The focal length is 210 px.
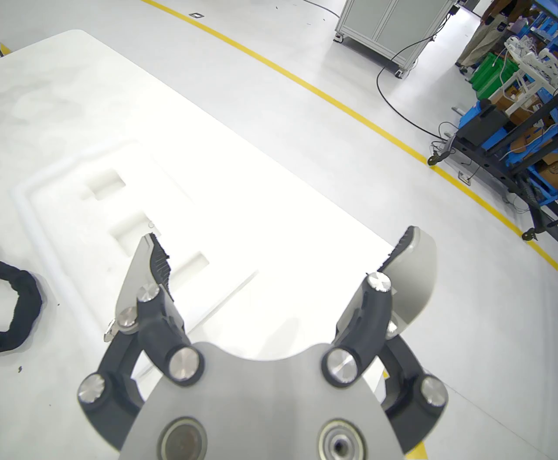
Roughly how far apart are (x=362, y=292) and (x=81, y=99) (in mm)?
584

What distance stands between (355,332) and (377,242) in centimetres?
35.5

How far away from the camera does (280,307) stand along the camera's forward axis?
0.302 meters

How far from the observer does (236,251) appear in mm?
290

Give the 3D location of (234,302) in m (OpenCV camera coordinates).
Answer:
(-0.053, 0.112, 0.291)

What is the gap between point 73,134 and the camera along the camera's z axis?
1.153 ft

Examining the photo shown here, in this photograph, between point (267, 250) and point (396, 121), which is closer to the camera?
point (267, 250)

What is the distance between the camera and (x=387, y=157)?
4.918 feet

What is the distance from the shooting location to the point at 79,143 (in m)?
0.347

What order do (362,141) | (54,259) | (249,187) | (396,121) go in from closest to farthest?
(54,259) → (249,187) → (362,141) → (396,121)

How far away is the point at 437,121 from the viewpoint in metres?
1.964

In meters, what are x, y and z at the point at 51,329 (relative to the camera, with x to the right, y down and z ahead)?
(-0.274, 0.132, 0.236)

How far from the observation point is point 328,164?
4.348ft

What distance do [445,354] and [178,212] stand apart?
134.1 cm

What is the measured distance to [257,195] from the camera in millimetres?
373

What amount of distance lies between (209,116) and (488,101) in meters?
2.921

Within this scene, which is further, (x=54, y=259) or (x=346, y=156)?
(x=346, y=156)

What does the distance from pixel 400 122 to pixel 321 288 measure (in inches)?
80.54

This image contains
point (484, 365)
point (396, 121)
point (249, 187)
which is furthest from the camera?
point (396, 121)

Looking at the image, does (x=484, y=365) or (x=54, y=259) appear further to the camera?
(x=484, y=365)

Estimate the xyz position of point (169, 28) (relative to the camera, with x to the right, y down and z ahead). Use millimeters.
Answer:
(-864, -1637, 1634)

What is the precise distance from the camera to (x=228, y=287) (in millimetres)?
269

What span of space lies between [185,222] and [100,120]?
295 millimetres
